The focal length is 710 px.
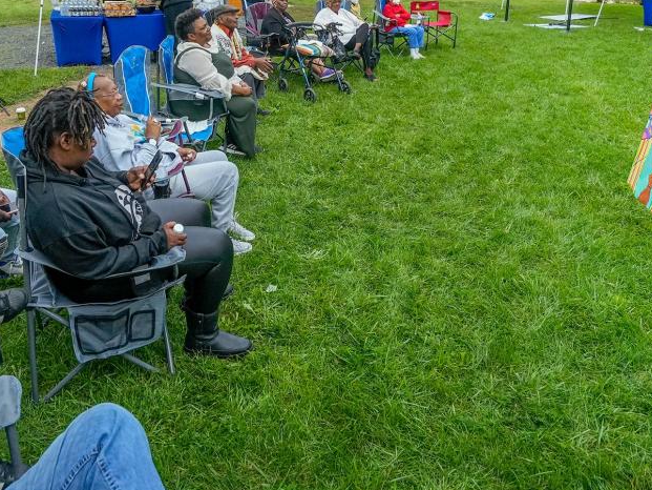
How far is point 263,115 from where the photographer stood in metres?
7.19

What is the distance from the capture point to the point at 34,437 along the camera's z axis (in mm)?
2587

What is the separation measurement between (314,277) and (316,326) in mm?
519

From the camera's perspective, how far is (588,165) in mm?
5721

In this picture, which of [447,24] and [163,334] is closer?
[163,334]

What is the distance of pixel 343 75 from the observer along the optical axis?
8951 mm

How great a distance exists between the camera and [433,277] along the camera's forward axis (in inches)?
154

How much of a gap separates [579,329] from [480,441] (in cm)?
104

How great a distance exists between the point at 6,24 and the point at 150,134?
38.8 feet

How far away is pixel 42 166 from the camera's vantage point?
2.62 m

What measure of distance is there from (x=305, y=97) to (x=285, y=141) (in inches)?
68.3

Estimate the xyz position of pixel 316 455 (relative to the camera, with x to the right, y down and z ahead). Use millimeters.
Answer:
(-39, 756, 2564)

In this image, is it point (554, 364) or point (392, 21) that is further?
point (392, 21)

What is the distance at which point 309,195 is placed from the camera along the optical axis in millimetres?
5042

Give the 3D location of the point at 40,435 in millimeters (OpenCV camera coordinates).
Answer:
(-1084, 723, 2604)

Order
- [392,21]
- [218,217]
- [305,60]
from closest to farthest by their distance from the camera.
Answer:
1. [218,217]
2. [305,60]
3. [392,21]

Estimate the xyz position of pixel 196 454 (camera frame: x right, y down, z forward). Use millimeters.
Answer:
(-472, 760, 2546)

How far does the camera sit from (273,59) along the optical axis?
9797 millimetres

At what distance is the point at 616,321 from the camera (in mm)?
3480

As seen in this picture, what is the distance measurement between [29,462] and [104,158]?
5.95ft

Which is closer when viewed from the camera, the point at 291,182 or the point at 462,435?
the point at 462,435

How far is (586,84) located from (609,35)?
5.23 metres

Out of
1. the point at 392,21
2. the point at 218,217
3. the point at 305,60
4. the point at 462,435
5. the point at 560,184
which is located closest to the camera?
the point at 462,435
